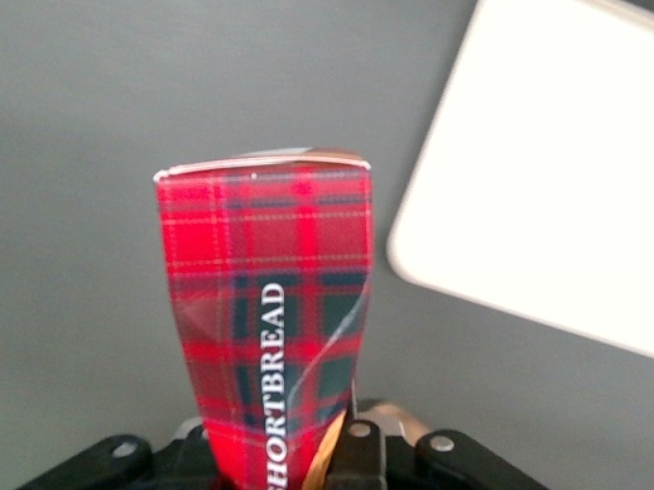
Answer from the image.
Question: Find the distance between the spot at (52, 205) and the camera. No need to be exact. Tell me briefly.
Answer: Depth: 0.40 m.

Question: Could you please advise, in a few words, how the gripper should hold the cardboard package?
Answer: Gently, to avoid crushing it.

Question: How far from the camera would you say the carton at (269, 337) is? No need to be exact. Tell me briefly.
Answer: Approximately 0.10 m.

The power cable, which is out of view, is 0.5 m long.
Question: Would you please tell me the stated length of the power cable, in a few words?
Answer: It is 0.5 m.

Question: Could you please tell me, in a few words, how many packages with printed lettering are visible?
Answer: Just one package.

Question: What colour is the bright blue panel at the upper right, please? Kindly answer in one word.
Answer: White

